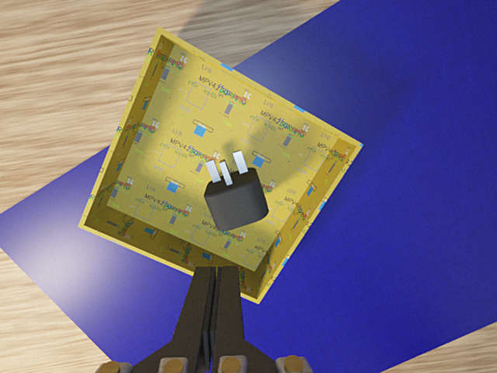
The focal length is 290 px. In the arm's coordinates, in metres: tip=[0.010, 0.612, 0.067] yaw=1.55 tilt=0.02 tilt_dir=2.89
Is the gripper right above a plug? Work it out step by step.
Plug: at (234, 195)
Going straight down, the gripper lands at: (226, 202)
Offset right in the picture ≈ 0.006 m
Offset up in the picture ≈ 0.005 m
Picture right, in the arm's axes = (cos(yaw), sin(yaw)) = (cos(1.55), sin(1.55)) = (0.021, 1.000)
Picture up, in the arm's axes = (-sin(yaw), cos(yaw)) = (-1.000, 0.021)
Move = offset right * picture right + offset up * picture up = 0.006 * (0.021, 1.000) + 0.005 * (-1.000, 0.021) = (-0.005, 0.006) m
Target = tip + move = (0.010, 0.612) + (-0.005, 0.006) = (0.005, 0.618) m
Length of the move = sqrt((-0.005)^2 + 0.006^2) = 0.008 m
Lined up (within 0.02 m)? 0.008 < 0.02, so yes
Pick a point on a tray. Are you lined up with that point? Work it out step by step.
Tray: at (175, 176)
Going straight down, the gripper lands at: (226, 202)
Offset right in the picture ≈ -0.043 m
Offset up in the picture ≈ 0.007 m
Picture right, in the arm's axes = (cos(yaw), sin(yaw)) = (cos(1.55), sin(1.55)) = (0.021, 1.000)
Picture up, in the arm's axes = (-sin(yaw), cos(yaw)) = (-1.000, 0.021)
Move = offset right * picture right + offset up * picture up = -0.043 * (0.021, 1.000) + 0.007 * (-1.000, 0.021) = (-0.008, -0.043) m
Target = tip + move = (0.010, 0.612) + (-0.008, -0.043) = (0.002, 0.569) m
Length of the move = sqrt((-0.008)^2 + (-0.043)^2) = 0.044 m
Lined up (within 0.02 m)? 0.044 >= 0.02, so no
